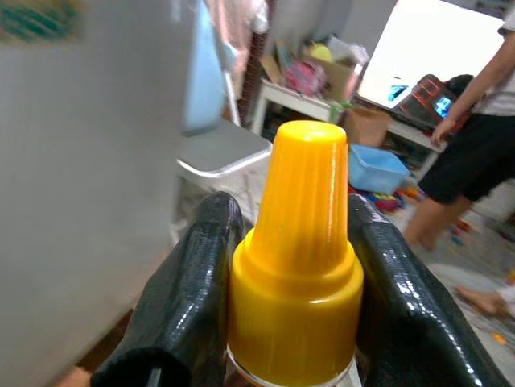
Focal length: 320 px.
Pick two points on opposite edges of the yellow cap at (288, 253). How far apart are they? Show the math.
Physical size ~ 2.6 cm
Edges: (234, 252), (357, 256)
Size in the image = sqrt((357 - 234)**2 + (256 - 252)**2) = 123 px
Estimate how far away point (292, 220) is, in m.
0.061
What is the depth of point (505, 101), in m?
1.006
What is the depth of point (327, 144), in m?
0.061
